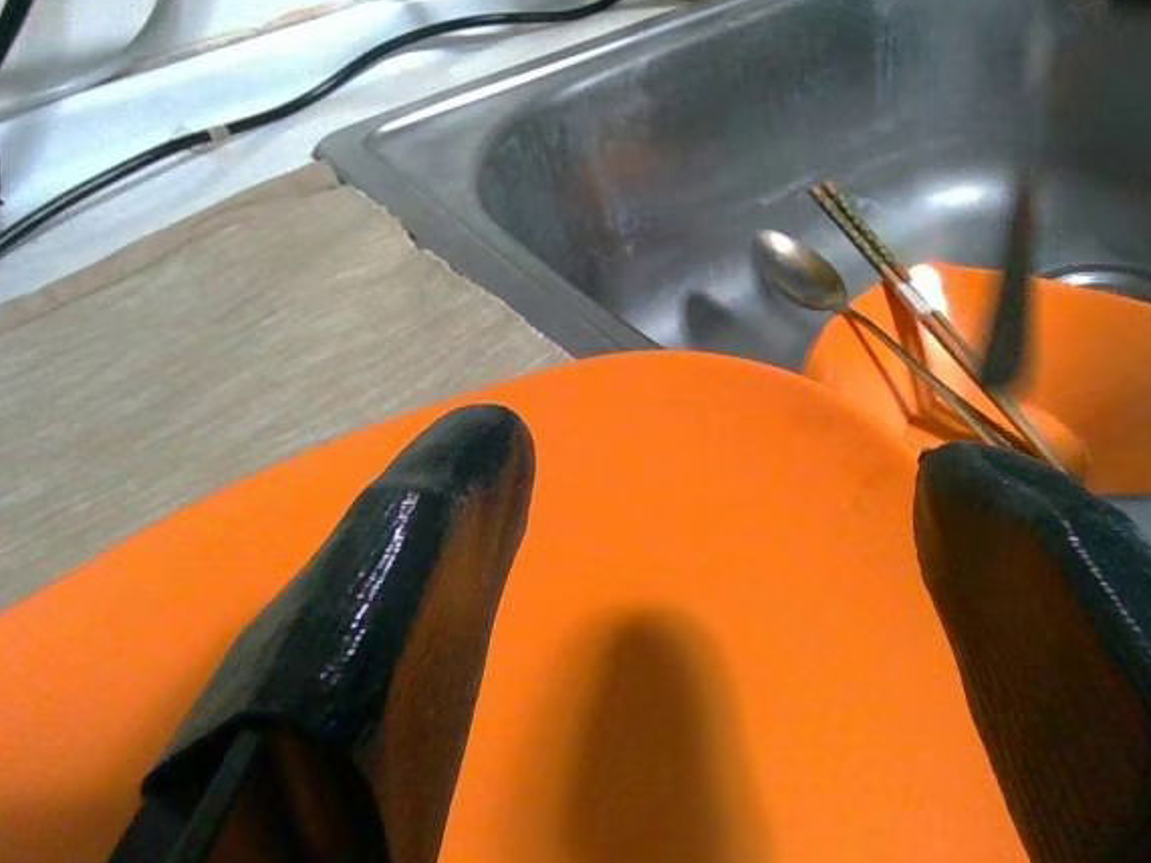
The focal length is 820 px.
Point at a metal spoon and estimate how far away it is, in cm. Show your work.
Pixel: (801, 275)
Opposite edges: (756, 238), (1013, 443)
Apparent size = sqrt((1013 - 756)**2 + (443 - 238)**2) = 329 px
Real size ~ 17.7 cm
Depth = focal length * real size / apparent size = 820 * 17.7 / 329 = 44.1 cm
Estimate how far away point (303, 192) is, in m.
0.338
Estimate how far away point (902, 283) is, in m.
0.463
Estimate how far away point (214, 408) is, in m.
0.240
